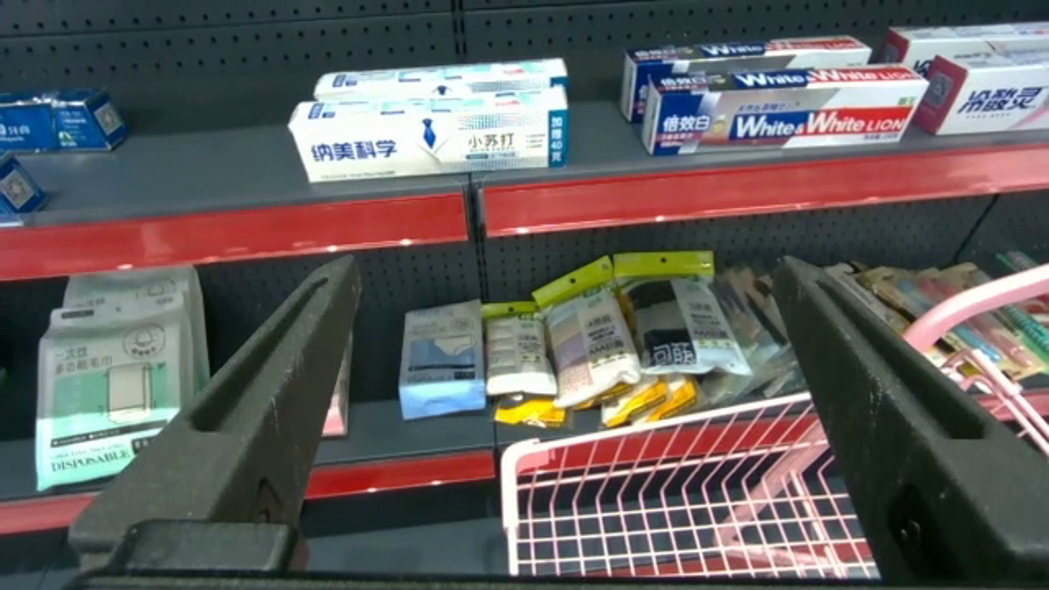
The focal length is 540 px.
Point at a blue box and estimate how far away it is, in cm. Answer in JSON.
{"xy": [63, 120], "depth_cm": 48.3}
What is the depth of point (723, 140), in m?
0.463
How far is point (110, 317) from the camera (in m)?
0.761
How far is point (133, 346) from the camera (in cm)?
74.0
